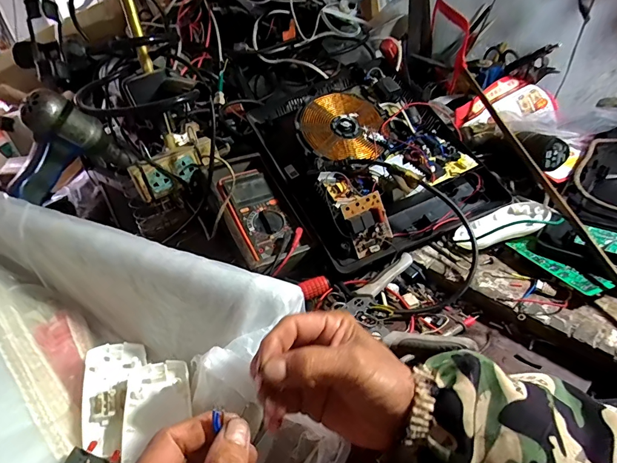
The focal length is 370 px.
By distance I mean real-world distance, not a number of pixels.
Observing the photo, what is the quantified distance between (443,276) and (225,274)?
0.284m

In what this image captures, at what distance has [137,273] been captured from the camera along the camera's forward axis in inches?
14.61

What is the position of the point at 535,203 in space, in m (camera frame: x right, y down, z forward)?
(0.309, -0.038, 0.510)

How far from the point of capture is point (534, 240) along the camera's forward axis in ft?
1.611

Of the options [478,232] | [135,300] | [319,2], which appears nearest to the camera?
[135,300]

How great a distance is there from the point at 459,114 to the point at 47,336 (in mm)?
701

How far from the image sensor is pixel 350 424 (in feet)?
0.908

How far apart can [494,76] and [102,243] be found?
799 mm

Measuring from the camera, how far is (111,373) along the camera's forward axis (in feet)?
1.182

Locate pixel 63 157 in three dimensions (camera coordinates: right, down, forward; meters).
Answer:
(-0.316, -0.095, 0.485)

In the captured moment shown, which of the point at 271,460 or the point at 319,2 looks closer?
the point at 271,460

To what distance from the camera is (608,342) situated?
1.240 feet

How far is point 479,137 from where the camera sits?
664mm

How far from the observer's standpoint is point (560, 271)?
441 millimetres

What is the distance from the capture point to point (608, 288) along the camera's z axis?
42.0 centimetres

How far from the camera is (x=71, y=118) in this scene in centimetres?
48.6

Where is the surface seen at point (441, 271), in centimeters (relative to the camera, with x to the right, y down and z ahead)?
(17.2, 5.2, 48.5)

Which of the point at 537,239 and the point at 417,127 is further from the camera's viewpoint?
the point at 417,127

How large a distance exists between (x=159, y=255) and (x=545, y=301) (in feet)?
1.380

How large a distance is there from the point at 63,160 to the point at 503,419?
1.811ft

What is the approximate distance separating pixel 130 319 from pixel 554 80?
928 mm

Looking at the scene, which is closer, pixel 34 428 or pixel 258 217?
pixel 34 428

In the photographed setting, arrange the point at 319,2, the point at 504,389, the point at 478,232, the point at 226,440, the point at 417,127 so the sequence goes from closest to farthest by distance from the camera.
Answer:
the point at 226,440
the point at 504,389
the point at 478,232
the point at 417,127
the point at 319,2
